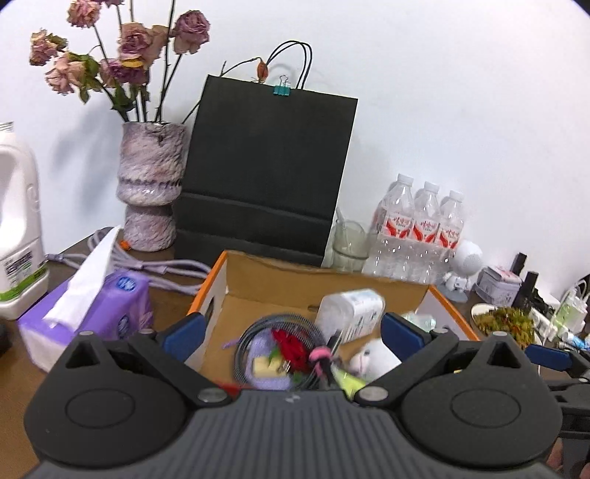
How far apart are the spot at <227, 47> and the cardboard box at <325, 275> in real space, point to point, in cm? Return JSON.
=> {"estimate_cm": 47.9}
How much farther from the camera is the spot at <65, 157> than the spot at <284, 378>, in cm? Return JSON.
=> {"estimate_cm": 27.4}
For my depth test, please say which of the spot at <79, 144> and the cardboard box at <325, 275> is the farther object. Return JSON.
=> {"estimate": "spot at <79, 144>"}
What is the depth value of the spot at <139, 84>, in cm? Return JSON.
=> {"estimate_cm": 31.8}
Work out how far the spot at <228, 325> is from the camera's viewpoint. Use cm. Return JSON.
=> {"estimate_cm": 34.2}
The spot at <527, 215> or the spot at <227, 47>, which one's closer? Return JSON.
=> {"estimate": "spot at <227, 47>"}
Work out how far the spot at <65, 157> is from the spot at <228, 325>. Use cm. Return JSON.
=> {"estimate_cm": 63.8}
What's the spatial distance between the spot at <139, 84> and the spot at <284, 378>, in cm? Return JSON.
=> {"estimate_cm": 44.2}
